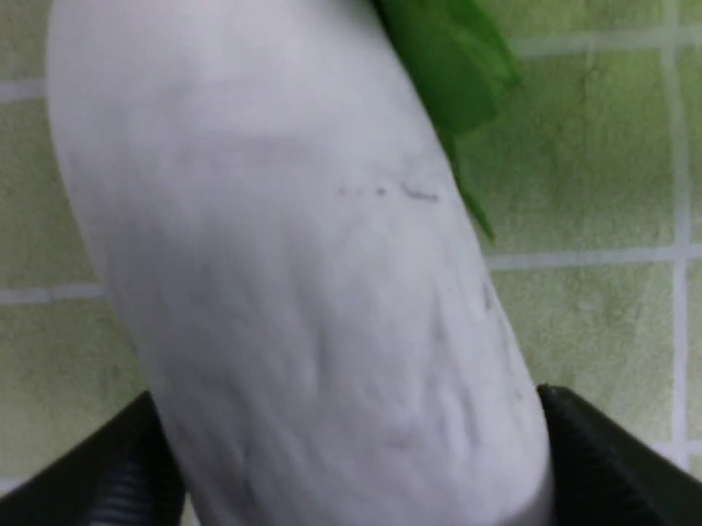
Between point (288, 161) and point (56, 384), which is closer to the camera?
point (288, 161)

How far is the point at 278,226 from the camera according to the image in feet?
0.254

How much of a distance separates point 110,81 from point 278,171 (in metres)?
0.023

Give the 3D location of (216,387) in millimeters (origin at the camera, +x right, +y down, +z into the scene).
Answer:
(-16, 15, 81)

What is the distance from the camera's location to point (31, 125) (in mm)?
129

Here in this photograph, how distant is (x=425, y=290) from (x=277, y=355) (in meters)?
0.020

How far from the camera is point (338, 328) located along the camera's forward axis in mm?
78

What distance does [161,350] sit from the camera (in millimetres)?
83

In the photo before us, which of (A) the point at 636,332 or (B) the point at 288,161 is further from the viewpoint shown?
(A) the point at 636,332

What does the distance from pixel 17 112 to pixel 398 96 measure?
0.081m

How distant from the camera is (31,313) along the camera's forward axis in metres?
0.133

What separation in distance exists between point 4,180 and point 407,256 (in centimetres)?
9.2

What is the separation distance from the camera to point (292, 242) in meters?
0.078

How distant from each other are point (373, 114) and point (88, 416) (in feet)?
0.297

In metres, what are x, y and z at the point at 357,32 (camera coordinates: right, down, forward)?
(0.001, -0.031, 0.089)

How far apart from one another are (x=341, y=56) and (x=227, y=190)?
24mm

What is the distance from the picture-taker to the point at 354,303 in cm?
7.8

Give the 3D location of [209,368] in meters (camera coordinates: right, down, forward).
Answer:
(-0.017, 0.013, 0.081)

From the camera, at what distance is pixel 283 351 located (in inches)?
3.09

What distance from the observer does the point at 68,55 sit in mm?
82
